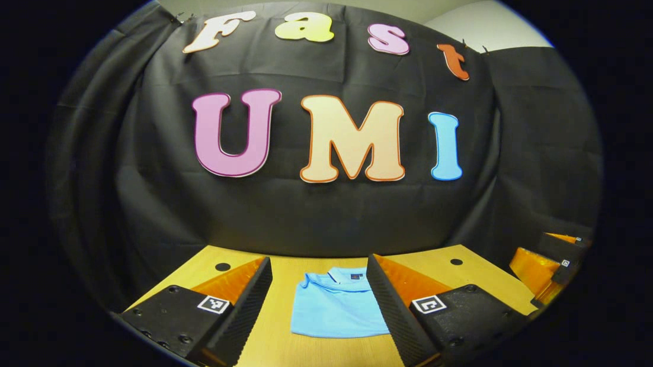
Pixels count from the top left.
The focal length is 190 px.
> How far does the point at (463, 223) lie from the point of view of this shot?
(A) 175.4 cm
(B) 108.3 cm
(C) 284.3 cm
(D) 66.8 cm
(D)
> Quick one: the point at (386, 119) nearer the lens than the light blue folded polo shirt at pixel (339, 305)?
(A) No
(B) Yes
(A)
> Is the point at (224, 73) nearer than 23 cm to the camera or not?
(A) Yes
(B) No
(B)
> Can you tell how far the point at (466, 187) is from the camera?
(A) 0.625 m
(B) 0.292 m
(A)
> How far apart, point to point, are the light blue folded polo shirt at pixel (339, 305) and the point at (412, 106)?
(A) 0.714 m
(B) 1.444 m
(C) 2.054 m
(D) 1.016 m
(A)
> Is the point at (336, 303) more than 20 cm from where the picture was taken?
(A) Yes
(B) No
(A)
